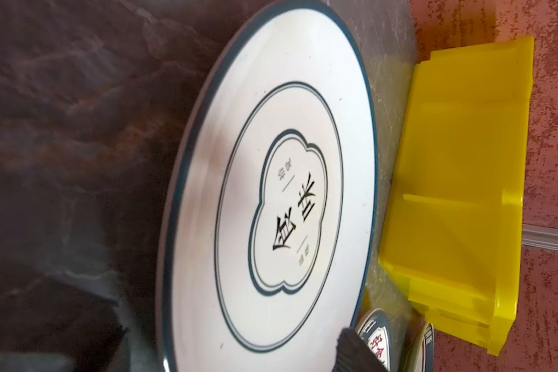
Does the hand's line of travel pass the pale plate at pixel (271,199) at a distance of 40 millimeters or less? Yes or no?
Yes
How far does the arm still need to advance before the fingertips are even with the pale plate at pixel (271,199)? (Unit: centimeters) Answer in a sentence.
Looking down the gripper's axis, the fingertips are behind the pale plate at pixel (271,199) by 6.2 centimeters.
